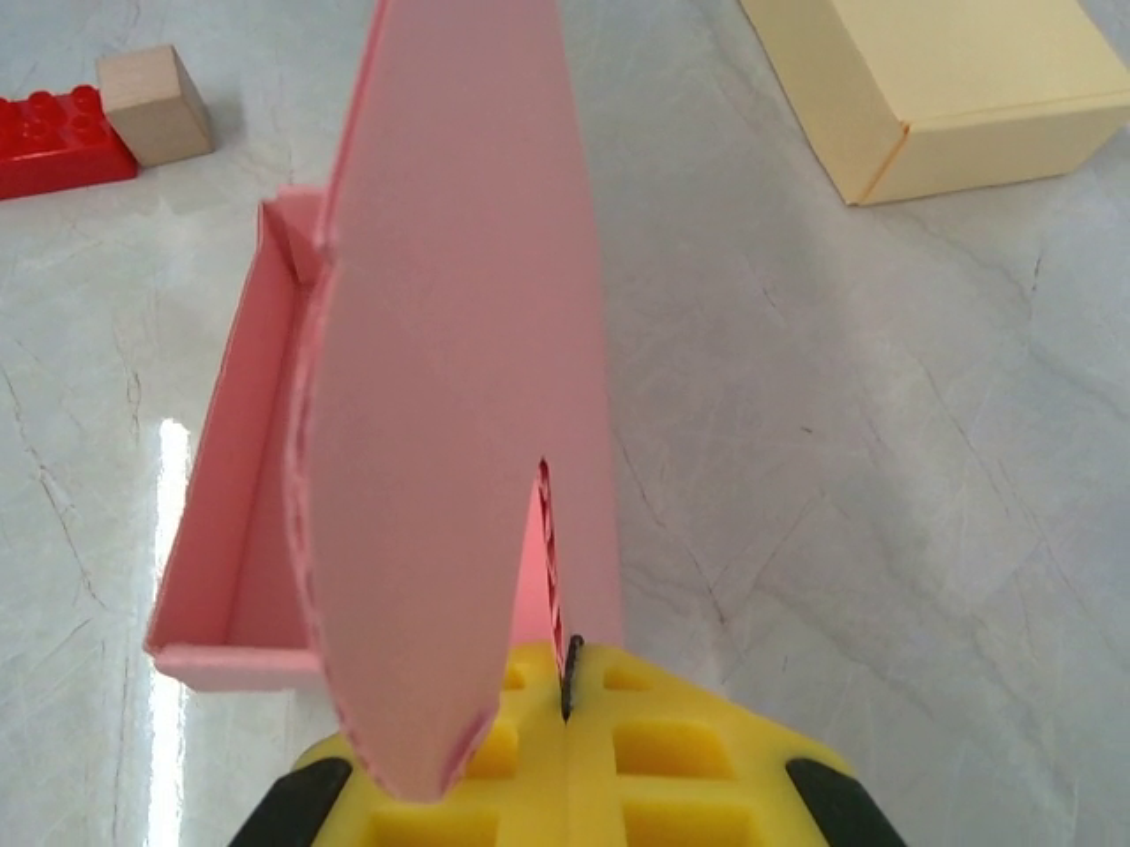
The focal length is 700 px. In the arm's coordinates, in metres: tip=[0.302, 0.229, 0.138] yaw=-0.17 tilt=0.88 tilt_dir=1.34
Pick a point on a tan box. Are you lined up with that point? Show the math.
Tan box: pixel (150, 97)
Where the gripper would land if lowered straight down: (535, 714)
Gap right in the image ≈ -0.150 m
Gap up in the image ≈ 0.217 m
Image right, in the arm's axes = (cos(yaw), sin(yaw)) = (cos(-0.17), sin(-0.17)) = (0.986, -0.169)
Image up, in the arm's axes = (-sin(yaw), cos(yaw)) = (0.169, 0.986)
Move = gap right × image right + gap up × image up = -0.150 × (0.986, -0.169) + 0.217 × (0.169, 0.986) = (-0.111, 0.239) m
Target = tip + move = (0.302, 0.229) + (-0.111, 0.239) = (0.191, 0.468) m
Distance to move = √((-0.111)² + 0.239²) = 0.264 m
Lined up (within 0.02 m)? 0.264 ≥ 0.02, so no
